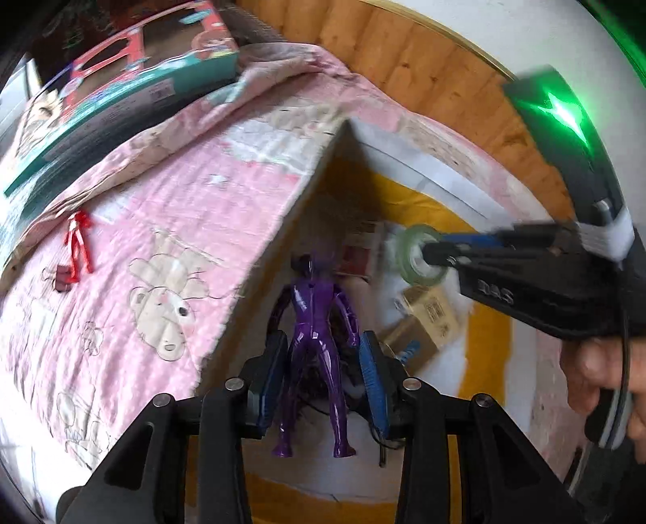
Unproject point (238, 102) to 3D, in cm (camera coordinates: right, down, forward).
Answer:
(-12.8, -25.9, 29.7)

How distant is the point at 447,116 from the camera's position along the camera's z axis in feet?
1.42

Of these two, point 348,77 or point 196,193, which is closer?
point 196,193

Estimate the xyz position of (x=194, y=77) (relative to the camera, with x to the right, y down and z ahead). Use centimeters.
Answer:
(-20.1, -30.6, 25.8)

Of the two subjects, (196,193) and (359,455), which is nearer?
(359,455)

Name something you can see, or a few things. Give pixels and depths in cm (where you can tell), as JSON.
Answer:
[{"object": "cardboard box", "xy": [423, 177], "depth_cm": 20.8}, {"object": "roll", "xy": [420, 258]}]

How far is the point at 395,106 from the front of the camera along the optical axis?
17.52 inches

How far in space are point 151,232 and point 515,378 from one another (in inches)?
15.49

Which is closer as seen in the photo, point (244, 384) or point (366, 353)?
point (244, 384)

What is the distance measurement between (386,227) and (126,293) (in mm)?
296

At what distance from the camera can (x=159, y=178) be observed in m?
0.25

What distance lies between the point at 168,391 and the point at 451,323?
295 mm

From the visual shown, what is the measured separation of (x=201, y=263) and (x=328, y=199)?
0.517ft

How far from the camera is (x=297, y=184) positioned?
0.959 ft

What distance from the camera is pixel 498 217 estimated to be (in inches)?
8.02

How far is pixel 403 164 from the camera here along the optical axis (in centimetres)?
20.5

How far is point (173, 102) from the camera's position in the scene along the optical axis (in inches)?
11.07

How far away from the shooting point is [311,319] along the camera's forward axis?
4.96 inches
